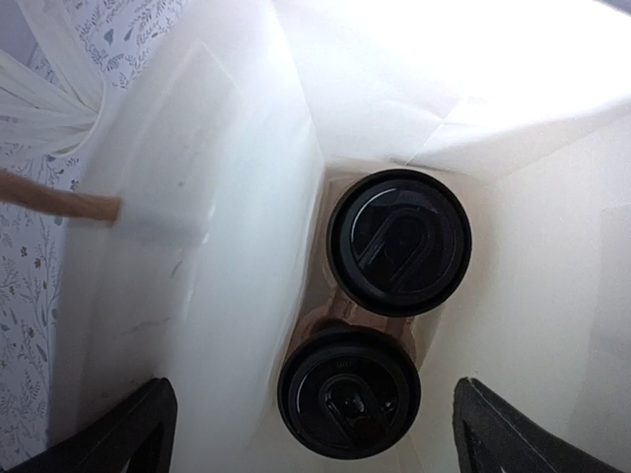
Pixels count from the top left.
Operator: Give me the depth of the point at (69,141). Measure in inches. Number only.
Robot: 9.6
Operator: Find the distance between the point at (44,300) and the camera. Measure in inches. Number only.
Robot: 13.8
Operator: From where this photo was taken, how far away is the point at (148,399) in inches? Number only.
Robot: 3.1
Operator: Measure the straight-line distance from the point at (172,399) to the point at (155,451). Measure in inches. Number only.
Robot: 0.7
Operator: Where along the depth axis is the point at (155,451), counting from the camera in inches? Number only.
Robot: 3.0
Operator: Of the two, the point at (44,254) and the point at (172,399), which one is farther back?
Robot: point at (44,254)
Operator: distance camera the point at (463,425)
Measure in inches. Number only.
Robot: 3.3
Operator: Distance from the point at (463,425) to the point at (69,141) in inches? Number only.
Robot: 13.4
